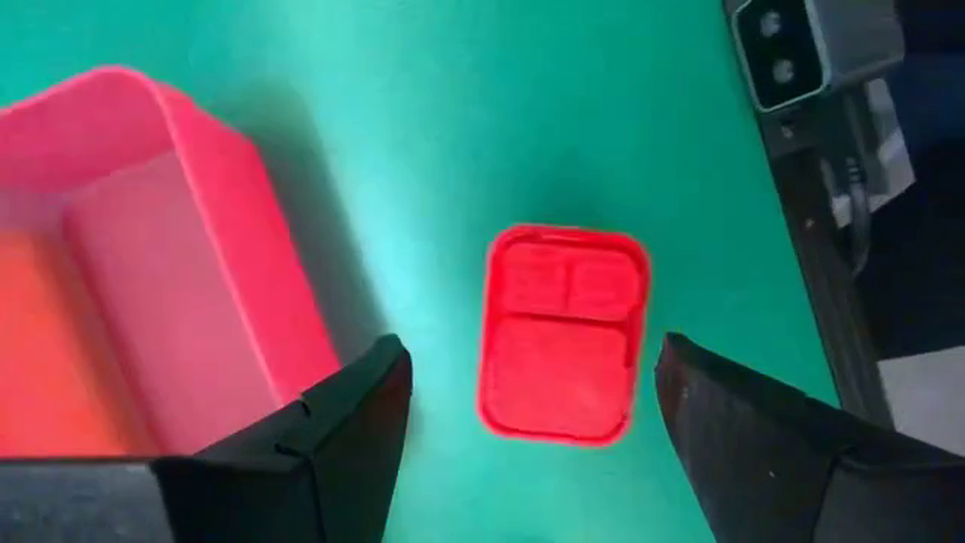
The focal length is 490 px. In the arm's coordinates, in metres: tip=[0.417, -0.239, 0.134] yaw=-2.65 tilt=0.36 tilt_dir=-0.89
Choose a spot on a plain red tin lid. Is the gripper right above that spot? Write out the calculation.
Plain red tin lid: pixel (563, 332)
Spot straight below the gripper: (530, 341)
Offset right in the image ~ 0.009 m
Offset up in the image ~ 0.003 m
Image right, in the arm's axes = (cos(yaw), sin(yaw)) = (cos(-2.65), sin(-2.65)) = (-0.882, -0.472)
Image up, in the arm's axes = (-sin(yaw), cos(yaw)) = (0.472, -0.882)
Move = offset right * image right + offset up * image up = 0.009 * (-0.882, -0.472) + 0.003 * (0.472, -0.882) = (-0.007, -0.007) m
Goal = tip + move = (0.417, -0.239) + (-0.007, -0.007) = (0.410, -0.246) m
Distance to move = sqrt((-0.007)**2 + (-0.007)**2) = 0.010 m
Lined up (within 0.02 m)? 0.010 < 0.02, so yes
